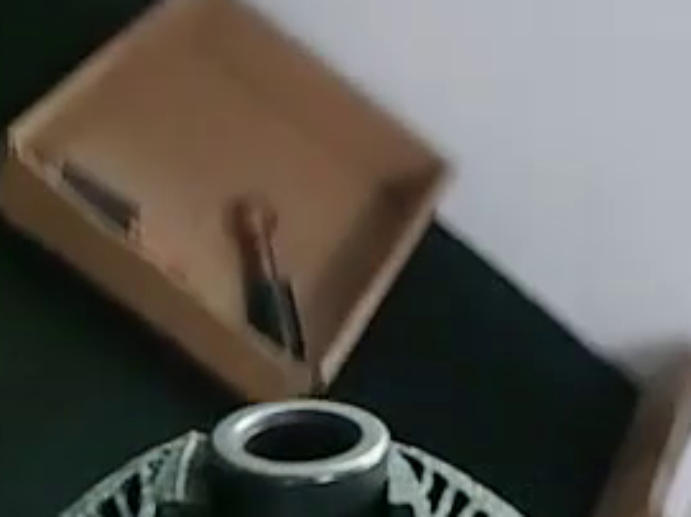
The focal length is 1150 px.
(1) narrower than 30 centimetres, the cardboard box seen at (202, 113)?
Solution: yes
(2) Depth of the cardboard box seen at (202, 113) from the viewer? Give it in cm. Reply in plain English.
Solution: The camera depth at the cardboard box seen at (202, 113) is 55.7 centimetres.
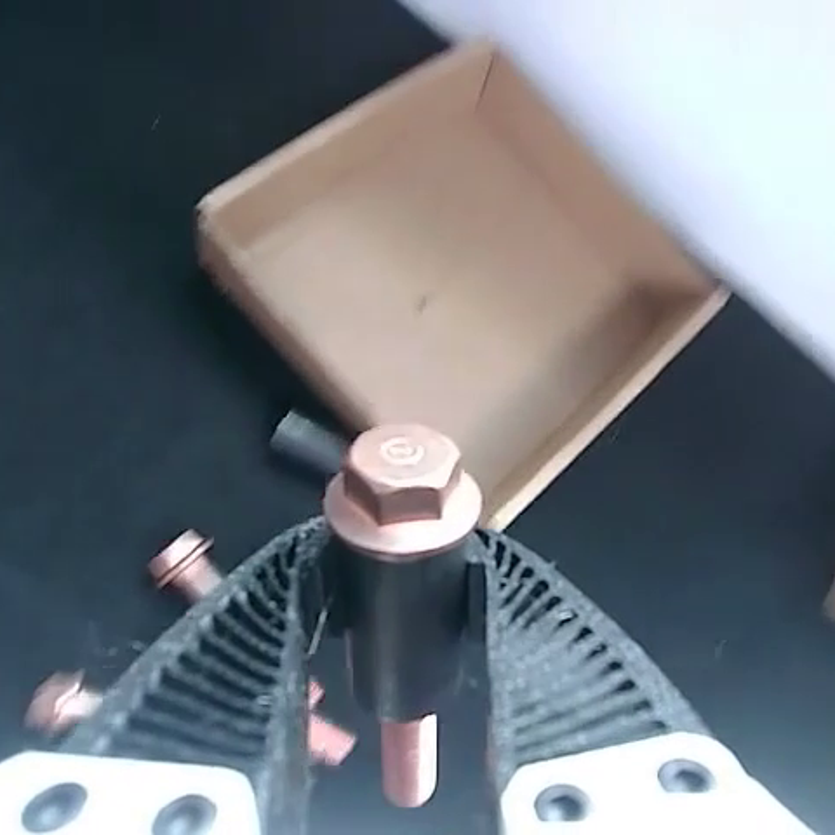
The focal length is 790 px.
(3) narrower than 40 centimetres, the box seen at (434, 251)?
Solution: yes
(4) Depth of the copper bolt seen at (63, 700) from the viewer? Give it in cm. Reply in plain English.
Solution: The camera depth at the copper bolt seen at (63, 700) is 26.4 centimetres.
